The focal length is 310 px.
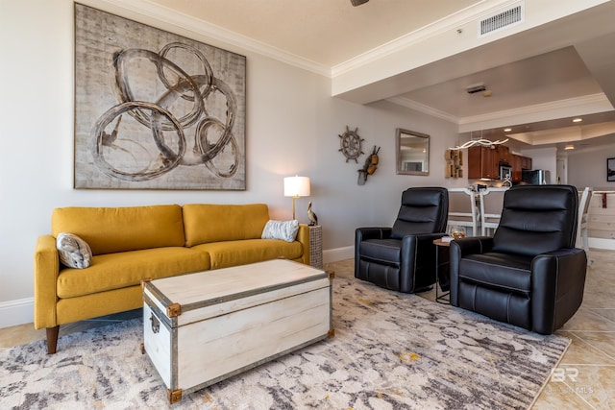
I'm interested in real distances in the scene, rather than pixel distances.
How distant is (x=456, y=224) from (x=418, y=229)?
5.60 ft

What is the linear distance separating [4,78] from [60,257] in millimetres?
1449

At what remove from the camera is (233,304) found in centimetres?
156

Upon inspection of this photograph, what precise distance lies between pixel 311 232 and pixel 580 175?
9719mm

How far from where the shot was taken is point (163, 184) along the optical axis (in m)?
2.93

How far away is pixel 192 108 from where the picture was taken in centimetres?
306

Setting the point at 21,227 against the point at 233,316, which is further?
the point at 21,227

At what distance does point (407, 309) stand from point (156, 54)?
3.19 m

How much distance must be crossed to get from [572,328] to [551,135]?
6.79m

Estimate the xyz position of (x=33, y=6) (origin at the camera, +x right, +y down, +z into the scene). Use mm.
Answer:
(-2087, -1513, 2344)

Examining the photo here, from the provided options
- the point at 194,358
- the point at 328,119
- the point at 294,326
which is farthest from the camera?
the point at 328,119

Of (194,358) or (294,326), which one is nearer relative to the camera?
(194,358)

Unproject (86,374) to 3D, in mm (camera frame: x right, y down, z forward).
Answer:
(-1170, 899, 1628)

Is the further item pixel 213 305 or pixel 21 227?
pixel 21 227

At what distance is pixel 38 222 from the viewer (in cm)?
238

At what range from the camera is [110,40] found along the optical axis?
2.62 meters

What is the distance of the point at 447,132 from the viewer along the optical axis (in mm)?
6211

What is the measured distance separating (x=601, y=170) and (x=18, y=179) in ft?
39.8

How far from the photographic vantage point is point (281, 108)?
149 inches

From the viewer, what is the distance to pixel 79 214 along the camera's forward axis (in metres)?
2.37

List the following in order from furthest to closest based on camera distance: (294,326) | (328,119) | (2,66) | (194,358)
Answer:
(328,119) → (2,66) → (294,326) → (194,358)

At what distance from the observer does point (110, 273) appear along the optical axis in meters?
1.98

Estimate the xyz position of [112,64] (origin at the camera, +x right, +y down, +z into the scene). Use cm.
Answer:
(-166, -120, 263)
